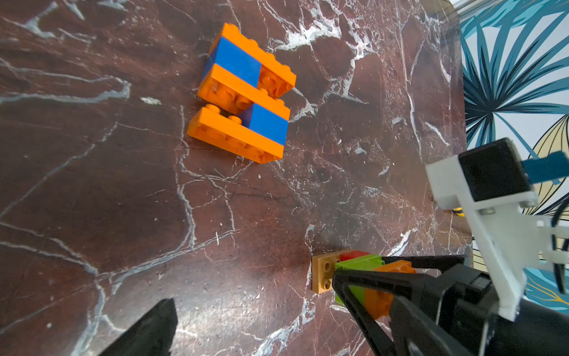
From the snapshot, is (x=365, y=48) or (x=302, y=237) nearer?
(x=302, y=237)

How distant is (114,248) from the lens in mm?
128

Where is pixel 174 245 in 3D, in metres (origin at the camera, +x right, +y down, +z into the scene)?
(-0.074, 0.042, 0.147)

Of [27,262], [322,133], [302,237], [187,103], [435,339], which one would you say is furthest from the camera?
[322,133]

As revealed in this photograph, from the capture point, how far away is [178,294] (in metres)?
0.15

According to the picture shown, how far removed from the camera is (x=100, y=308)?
0.12 metres

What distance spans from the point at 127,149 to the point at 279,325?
0.576ft

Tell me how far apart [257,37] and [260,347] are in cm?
25.0

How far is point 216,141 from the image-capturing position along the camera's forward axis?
0.533 feet

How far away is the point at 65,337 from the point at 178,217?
77mm

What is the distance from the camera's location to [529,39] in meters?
0.52

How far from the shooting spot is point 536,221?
12.8cm

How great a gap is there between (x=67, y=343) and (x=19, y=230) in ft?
0.20

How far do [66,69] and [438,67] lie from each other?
23.39 inches

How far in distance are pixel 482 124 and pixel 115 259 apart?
776mm

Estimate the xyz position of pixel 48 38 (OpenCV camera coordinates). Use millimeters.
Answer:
(-127, -70, 118)

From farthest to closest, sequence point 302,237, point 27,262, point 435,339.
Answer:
point 302,237
point 27,262
point 435,339

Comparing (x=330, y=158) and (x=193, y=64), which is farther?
(x=330, y=158)

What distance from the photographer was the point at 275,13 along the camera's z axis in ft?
0.70

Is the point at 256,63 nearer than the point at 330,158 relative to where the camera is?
Yes

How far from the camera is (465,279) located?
13.9 centimetres

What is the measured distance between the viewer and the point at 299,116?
22.4 cm

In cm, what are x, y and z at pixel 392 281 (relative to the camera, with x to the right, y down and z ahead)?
(7.0, 6.3, 14.4)
